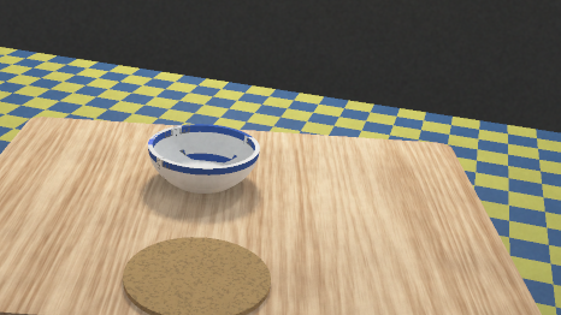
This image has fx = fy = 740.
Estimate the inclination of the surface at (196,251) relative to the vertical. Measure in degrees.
around 90°

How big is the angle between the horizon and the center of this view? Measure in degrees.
around 24°

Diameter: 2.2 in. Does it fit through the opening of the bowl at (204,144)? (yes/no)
yes

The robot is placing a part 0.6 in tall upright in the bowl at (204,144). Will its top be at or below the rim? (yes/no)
yes

